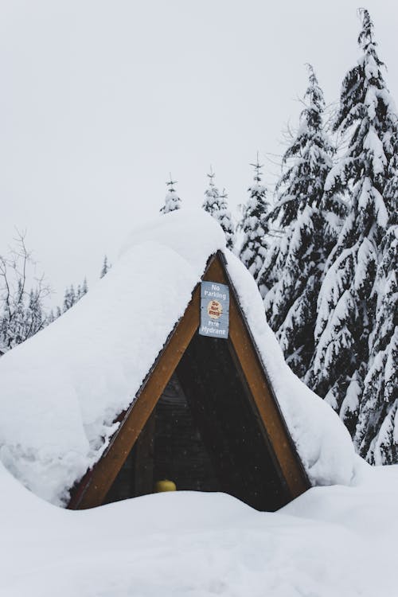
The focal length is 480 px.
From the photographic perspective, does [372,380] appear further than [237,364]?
Yes

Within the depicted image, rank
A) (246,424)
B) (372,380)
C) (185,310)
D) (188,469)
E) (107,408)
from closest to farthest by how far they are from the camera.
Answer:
(107,408) → (185,310) → (246,424) → (188,469) → (372,380)

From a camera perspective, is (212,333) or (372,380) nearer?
(212,333)

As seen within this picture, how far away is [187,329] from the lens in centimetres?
412

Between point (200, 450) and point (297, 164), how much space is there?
11314mm

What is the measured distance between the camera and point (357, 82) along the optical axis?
1295 cm

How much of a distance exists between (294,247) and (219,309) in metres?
10.1

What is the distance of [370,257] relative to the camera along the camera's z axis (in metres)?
11.8

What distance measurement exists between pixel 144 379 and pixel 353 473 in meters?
2.40

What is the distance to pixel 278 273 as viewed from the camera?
1509cm

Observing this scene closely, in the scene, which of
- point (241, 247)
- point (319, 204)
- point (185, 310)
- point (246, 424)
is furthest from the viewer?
point (241, 247)

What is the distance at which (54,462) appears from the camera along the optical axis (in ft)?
9.82

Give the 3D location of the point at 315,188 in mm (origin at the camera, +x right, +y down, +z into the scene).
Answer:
(3541, -3348, 14656)

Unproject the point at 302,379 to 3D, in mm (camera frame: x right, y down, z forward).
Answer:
(3089, 2402, 14352)

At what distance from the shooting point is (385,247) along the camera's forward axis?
10.7 meters

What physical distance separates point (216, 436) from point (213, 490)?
97 cm

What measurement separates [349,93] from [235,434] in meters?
11.2

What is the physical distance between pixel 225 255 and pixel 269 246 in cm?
1512

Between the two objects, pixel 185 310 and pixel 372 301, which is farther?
pixel 372 301

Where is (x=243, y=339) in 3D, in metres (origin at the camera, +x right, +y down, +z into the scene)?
(0.40, 0.37, 4.41)

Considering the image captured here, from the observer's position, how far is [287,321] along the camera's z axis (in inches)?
552

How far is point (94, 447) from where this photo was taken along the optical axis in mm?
3170

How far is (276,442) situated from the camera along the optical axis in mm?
4332
